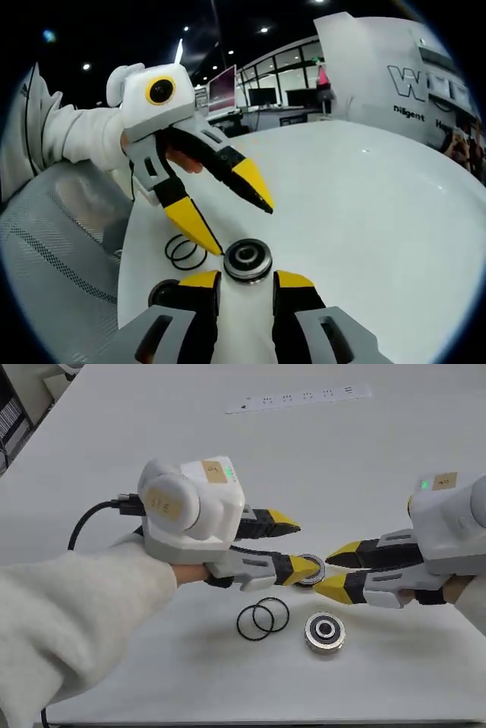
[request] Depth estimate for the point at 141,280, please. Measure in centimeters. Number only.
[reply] 13.1
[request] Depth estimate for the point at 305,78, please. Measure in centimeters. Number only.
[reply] 261.5
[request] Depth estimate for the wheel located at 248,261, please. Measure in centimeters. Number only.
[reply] 12.3
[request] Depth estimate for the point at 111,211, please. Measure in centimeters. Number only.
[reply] 24.6
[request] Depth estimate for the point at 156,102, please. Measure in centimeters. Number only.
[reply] 10.7
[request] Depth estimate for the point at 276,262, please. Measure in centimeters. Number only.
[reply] 13.9
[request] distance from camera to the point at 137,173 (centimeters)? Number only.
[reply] 11.4
